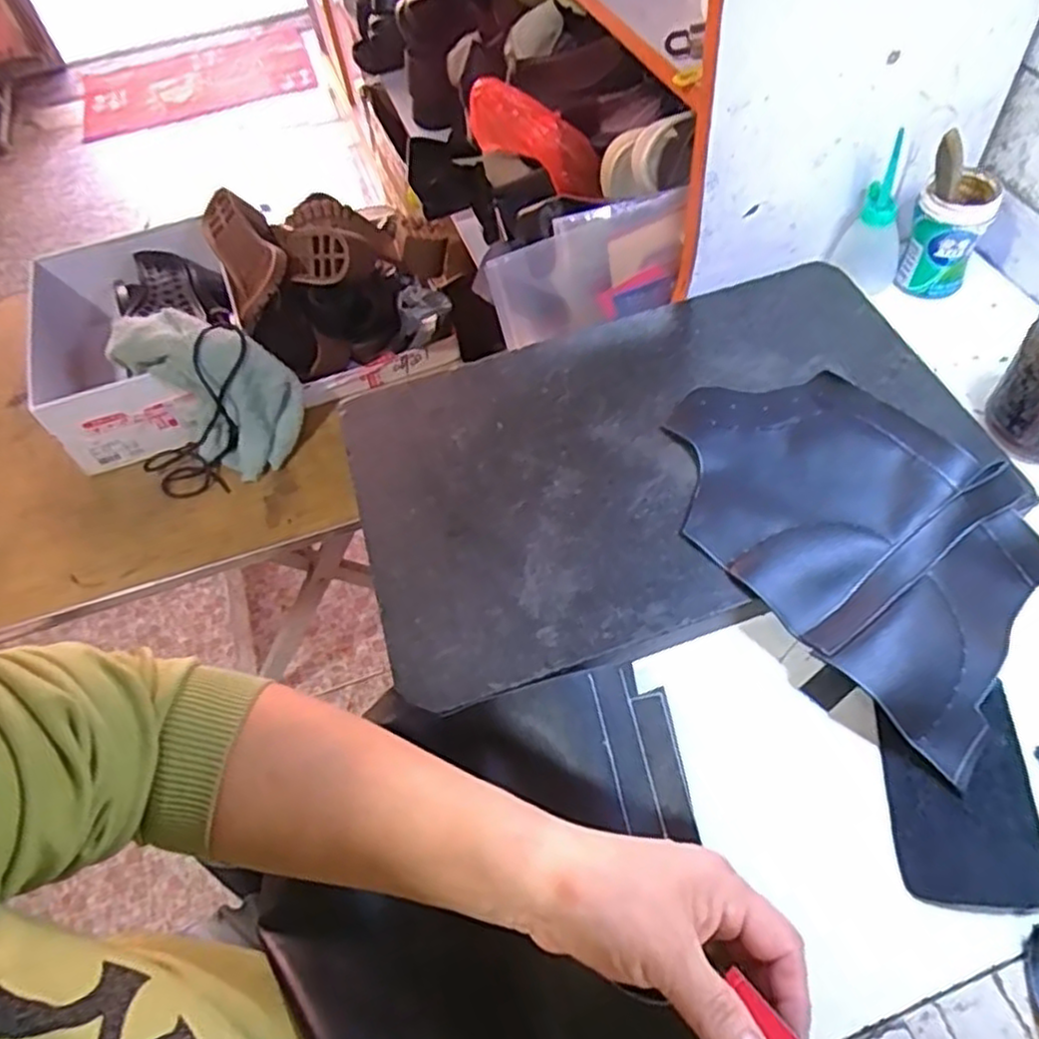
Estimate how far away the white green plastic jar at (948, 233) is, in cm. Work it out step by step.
Endpoints: (976, 168), (912, 296)
True size ≈ 10.8 cm
Size in pixels = √((976 - 912)² + (296 - 168)²) = 143 px
Focal length ≈ 730 px
Distance = focal length × true size / size in pixels = 730 × 10.8 / 143 = 55.1 cm
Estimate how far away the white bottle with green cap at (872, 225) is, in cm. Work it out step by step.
Endpoints: (905, 130), (832, 264)
True size ≈ 11.7 cm
Size in pixels = √((905 - 832)² + (264 - 130)²) = 153 px
Distance = focal length × true size / size in pixels = 730 × 11.7 / 153 = 55.8 cm
